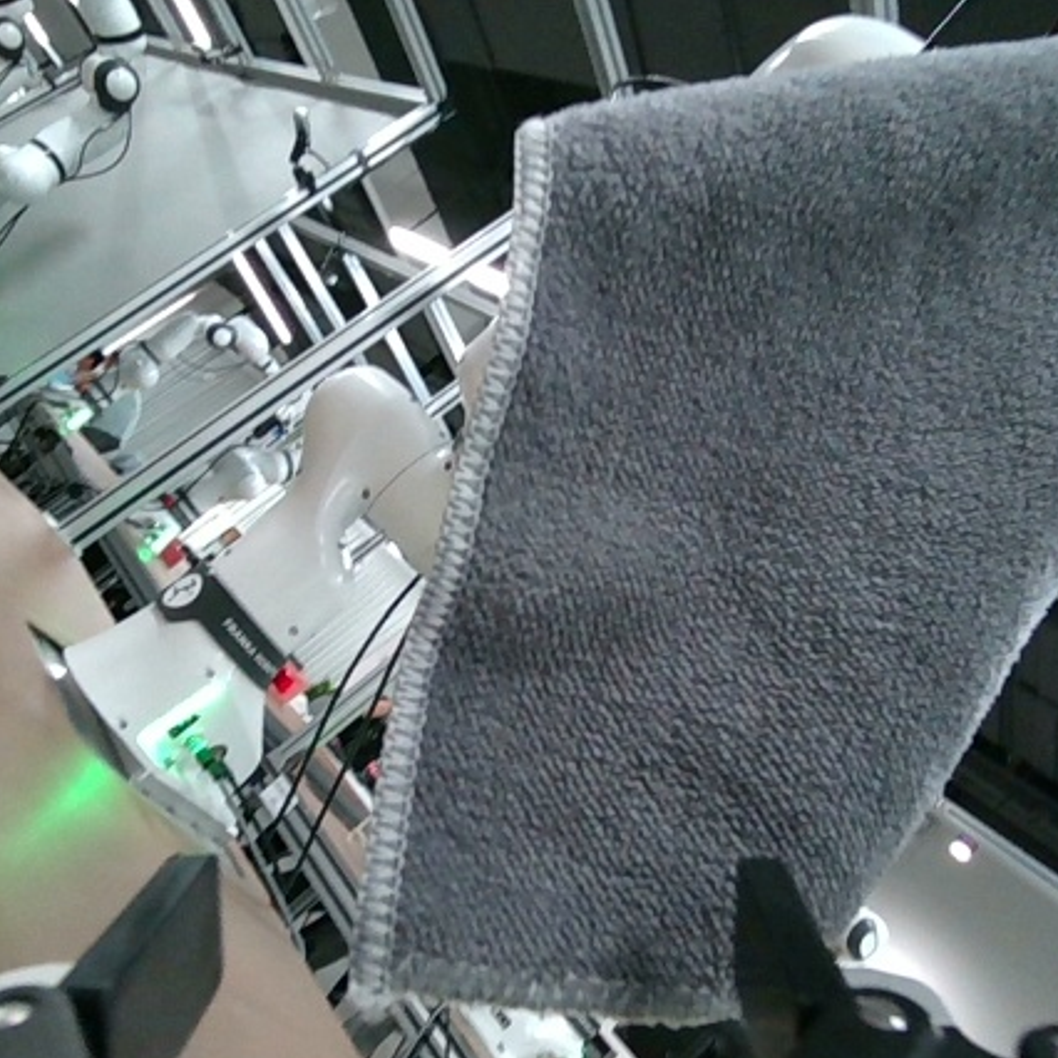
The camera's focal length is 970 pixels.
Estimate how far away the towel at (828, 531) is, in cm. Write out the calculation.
Real size ≈ 16.5 cm
Opposite edges: (719, 1019), (937, 52)
Size in pixels = √((937 − 719)² + (1019 − 52)²) = 991 px
Distance from the camera = focal length × real size ÷ size in pixels = 970 × 16.5 ÷ 991 = 16.2 cm
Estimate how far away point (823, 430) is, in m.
0.161
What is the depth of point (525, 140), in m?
0.149
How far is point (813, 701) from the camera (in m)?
0.159
